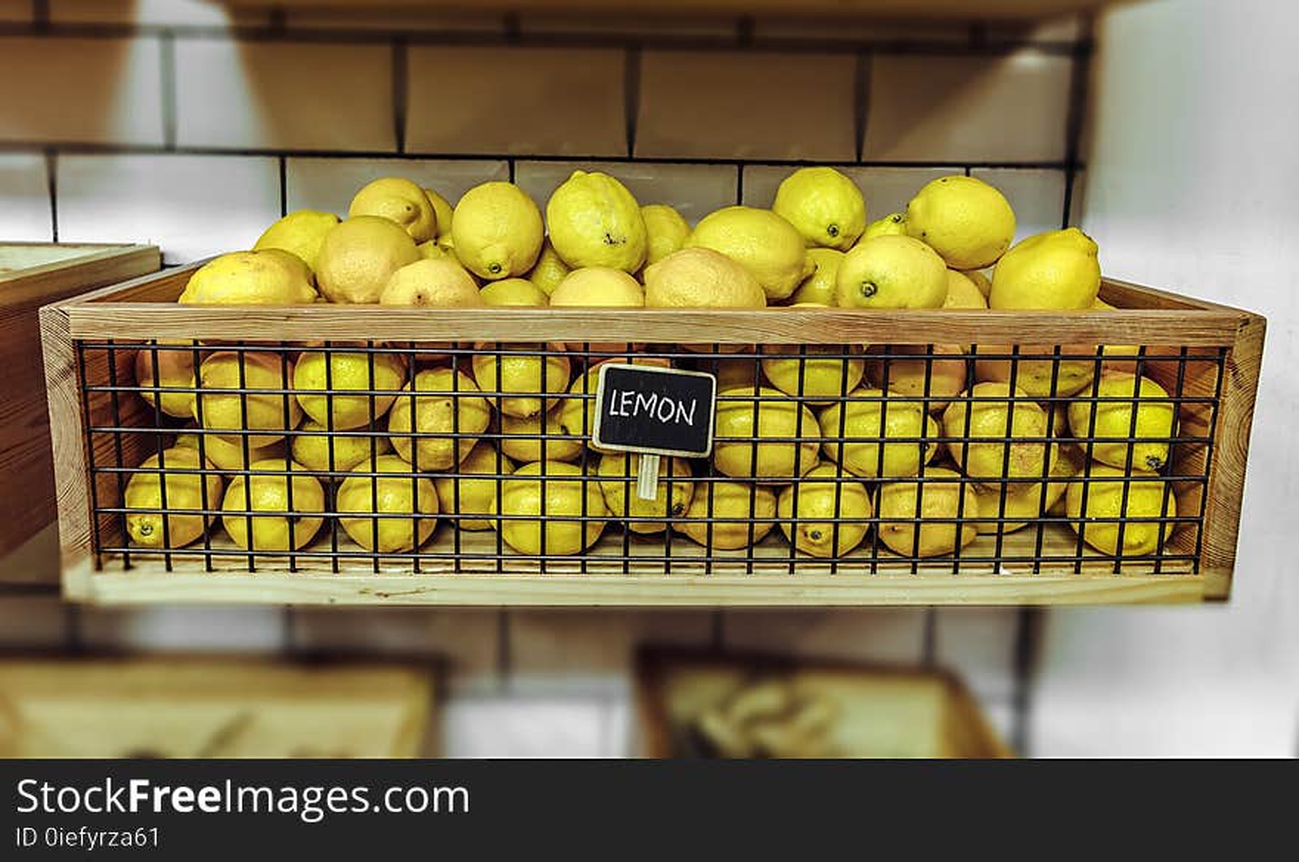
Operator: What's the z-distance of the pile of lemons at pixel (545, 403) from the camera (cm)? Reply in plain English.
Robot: The distance between the lens and the pile of lemons at pixel (545, 403) is 104.1 cm.
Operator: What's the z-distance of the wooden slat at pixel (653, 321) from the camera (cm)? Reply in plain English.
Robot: The distance between the lens and the wooden slat at pixel (653, 321) is 102.1 cm.
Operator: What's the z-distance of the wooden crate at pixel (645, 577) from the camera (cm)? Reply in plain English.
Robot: The distance between the lens and the wooden crate at pixel (645, 577) is 106.1 cm.
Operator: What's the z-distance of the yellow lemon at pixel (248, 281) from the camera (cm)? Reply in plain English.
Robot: The distance between the lens and the yellow lemon at pixel (248, 281) is 107.6 cm.
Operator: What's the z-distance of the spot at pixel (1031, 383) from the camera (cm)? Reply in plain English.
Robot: The distance between the lens and the spot at pixel (1031, 383) is 108.1 cm.
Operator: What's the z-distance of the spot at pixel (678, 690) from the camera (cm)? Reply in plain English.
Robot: The distance between the lens and the spot at pixel (678, 690) is 81.3 cm.
